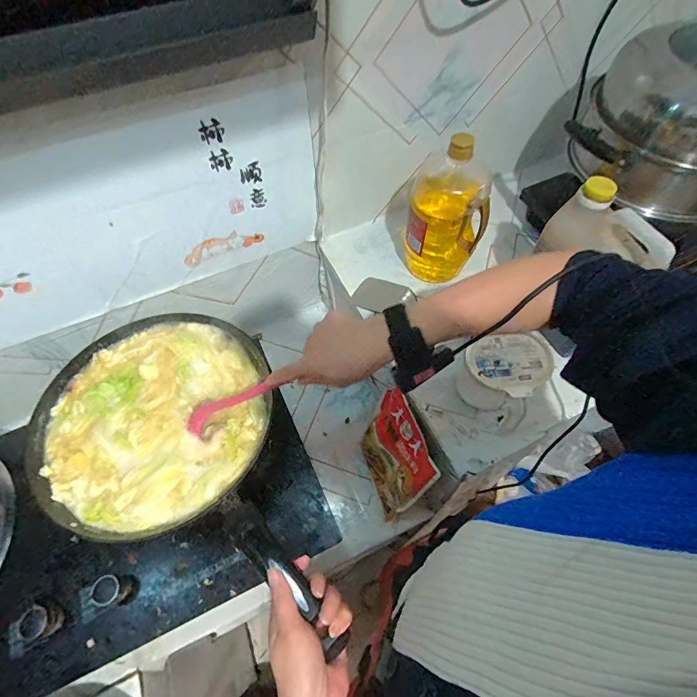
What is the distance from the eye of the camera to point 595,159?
49.7 cm

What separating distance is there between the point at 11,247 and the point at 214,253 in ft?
0.86

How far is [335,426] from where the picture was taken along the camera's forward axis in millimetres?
765

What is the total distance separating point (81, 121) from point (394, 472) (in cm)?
63.5

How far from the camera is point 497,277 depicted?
0.39m

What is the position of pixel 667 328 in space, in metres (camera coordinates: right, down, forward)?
(0.251, -0.016, 0.315)

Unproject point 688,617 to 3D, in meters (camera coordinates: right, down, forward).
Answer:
(0.152, 0.120, 0.179)

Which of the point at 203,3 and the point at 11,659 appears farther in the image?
the point at 11,659

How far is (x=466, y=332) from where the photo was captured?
392mm

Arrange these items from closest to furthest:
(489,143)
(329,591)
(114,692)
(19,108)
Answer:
(329,591), (19,108), (114,692), (489,143)

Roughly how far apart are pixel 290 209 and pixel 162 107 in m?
0.24

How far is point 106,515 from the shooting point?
477 millimetres

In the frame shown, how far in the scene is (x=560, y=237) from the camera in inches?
20.53

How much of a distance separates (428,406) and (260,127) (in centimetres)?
44.7

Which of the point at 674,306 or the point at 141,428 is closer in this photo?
the point at 674,306

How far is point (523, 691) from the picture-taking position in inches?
8.45

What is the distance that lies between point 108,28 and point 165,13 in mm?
64

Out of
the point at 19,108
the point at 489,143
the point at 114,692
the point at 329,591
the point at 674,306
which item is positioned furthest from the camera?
the point at 489,143

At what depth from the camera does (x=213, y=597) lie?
55.0 cm

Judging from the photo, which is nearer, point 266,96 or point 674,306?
point 674,306

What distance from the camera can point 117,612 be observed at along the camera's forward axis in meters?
0.54

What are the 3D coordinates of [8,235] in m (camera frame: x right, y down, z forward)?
(-0.441, -0.146, 0.519)

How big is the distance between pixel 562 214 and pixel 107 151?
1.875 ft
